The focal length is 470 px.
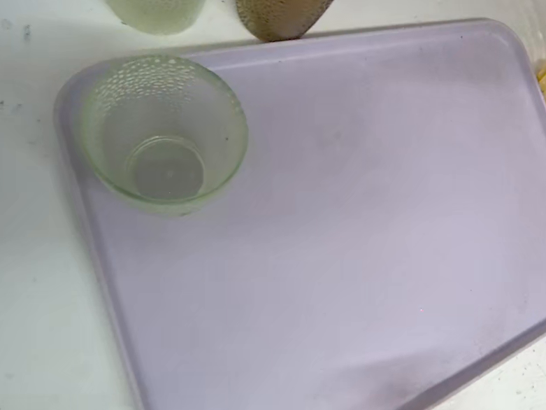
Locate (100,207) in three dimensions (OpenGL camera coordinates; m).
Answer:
(-0.094, -0.001, -0.326)

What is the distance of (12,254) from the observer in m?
0.316

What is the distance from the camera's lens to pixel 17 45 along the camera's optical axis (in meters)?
0.342

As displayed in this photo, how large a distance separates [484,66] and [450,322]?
22.5cm

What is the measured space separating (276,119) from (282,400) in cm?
17.9

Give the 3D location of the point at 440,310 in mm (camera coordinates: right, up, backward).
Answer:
(128, -77, -347)

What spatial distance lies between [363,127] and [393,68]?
6.2 cm

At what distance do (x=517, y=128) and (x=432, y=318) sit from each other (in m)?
0.192

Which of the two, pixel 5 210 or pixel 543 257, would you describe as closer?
pixel 5 210

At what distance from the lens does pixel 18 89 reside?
336mm

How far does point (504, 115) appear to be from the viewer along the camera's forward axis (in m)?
0.400

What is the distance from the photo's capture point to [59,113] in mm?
331

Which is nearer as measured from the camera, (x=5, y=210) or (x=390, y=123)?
(x=5, y=210)

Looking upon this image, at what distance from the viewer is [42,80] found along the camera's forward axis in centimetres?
34.0

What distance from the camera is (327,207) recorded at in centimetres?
35.0

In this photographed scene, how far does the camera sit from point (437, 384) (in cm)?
33.5

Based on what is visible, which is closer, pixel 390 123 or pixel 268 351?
pixel 268 351
